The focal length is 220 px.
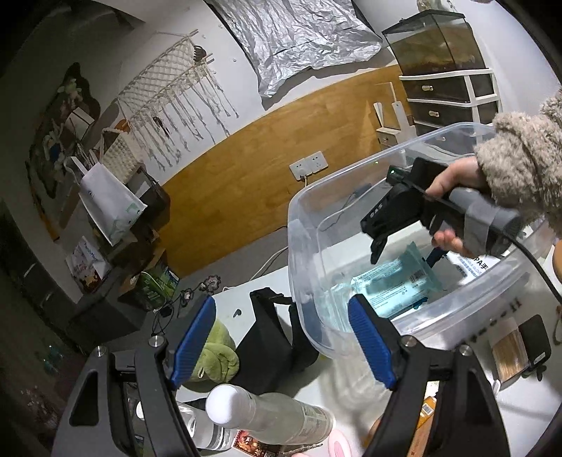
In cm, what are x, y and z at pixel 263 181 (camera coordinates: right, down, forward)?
(-7.8, -28.8, 101.4)

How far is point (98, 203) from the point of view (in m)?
0.78

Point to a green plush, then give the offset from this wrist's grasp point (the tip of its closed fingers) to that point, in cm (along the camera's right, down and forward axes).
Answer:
(218, 355), offset (-10.1, 15.5, 18.3)

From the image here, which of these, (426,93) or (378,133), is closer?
(426,93)

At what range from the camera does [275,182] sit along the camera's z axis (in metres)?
1.02

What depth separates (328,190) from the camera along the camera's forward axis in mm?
311

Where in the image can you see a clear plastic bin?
(306, 218)

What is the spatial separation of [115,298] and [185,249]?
58.4cm

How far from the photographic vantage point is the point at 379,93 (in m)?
0.76

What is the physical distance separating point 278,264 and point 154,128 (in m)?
0.90

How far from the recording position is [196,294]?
1078mm

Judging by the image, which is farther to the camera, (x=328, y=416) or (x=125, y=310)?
(x=125, y=310)

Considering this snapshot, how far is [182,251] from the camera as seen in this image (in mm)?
1221

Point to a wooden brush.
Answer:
[509,355]

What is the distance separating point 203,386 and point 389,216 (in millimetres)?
435

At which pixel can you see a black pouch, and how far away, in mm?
(267, 338), 336 mm

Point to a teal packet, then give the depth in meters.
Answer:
(393, 285), 0.299 meters

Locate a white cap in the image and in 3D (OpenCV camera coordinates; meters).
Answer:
[224,406], at (-0.042, 0.126, 0.126)

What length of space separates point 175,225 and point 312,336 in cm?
117.4

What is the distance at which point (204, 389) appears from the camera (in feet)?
1.12

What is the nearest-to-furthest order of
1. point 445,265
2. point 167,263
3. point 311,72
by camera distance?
point 445,265 < point 311,72 < point 167,263

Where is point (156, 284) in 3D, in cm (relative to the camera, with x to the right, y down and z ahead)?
(-71.3, 24.9, 109.1)

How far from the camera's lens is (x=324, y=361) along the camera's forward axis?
0.30m
